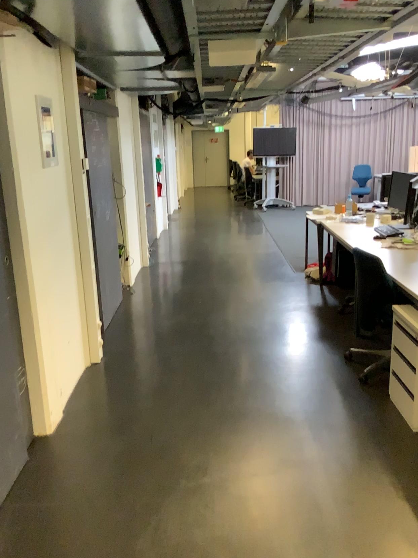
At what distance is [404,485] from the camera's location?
2525mm

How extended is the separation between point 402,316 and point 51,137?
7.76ft

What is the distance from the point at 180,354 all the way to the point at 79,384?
0.84 m

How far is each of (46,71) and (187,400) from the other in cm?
221

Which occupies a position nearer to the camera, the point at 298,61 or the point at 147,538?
the point at 147,538

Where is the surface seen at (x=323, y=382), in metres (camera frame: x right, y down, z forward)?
(0.78, 0.70, 3.63)

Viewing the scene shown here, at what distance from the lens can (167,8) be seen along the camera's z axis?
2.44 meters

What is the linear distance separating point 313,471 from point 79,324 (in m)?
2.05

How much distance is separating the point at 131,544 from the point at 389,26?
2624 millimetres

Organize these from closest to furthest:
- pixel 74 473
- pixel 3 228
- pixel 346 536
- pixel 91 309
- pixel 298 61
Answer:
pixel 346 536 → pixel 3 228 → pixel 74 473 → pixel 298 61 → pixel 91 309

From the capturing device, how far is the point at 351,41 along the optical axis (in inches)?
115

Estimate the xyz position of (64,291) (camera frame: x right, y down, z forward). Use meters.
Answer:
(-0.96, 0.08, 3.55)

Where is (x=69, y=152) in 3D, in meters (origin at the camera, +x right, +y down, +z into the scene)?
(-0.97, -0.87, 3.72)

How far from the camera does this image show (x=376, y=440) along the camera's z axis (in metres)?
2.92

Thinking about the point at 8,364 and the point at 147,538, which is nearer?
the point at 147,538

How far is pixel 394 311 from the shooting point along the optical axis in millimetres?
3100

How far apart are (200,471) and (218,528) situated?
0.43 m

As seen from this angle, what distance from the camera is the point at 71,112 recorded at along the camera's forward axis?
374cm

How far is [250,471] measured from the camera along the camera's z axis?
8.81ft

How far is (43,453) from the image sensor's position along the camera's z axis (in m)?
2.91

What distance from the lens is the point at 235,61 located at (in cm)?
292

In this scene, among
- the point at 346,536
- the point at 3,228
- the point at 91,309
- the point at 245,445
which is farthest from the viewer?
the point at 91,309

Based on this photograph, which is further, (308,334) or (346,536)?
(308,334)
